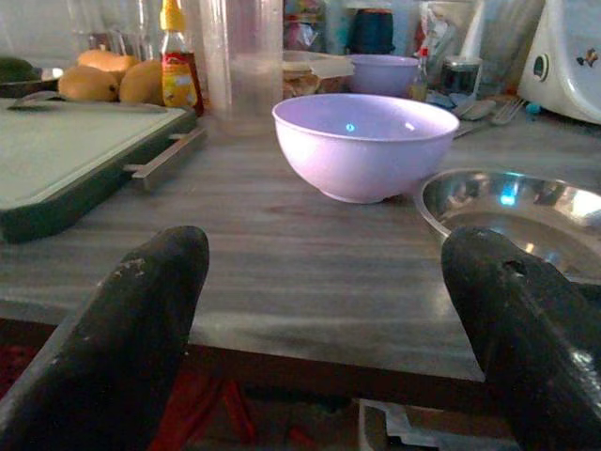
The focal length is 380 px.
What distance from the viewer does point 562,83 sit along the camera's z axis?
476mm

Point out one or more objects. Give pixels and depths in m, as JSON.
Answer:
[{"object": "small bottle", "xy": [176, 66], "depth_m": 0.465}]

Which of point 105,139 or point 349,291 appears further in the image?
point 105,139

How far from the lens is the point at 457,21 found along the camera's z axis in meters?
0.627

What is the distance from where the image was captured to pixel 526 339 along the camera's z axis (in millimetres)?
64

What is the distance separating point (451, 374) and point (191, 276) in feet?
0.434

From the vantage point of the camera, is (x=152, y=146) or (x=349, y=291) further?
(x=152, y=146)

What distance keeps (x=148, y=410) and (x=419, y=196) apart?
0.663 feet

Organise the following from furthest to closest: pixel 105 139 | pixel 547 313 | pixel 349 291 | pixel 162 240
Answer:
1. pixel 105 139
2. pixel 349 291
3. pixel 162 240
4. pixel 547 313

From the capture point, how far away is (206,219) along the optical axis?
260mm

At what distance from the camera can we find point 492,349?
7.5 cm

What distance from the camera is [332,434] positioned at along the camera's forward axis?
0.843 metres

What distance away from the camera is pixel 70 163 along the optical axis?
291 mm

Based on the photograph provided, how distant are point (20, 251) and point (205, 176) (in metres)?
0.144

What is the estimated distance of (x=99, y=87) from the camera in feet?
1.556

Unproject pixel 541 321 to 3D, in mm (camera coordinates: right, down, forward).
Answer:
(38, 16, 61)

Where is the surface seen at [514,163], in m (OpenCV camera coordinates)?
(0.208, -0.061, 0.376)

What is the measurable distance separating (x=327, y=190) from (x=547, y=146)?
312 mm
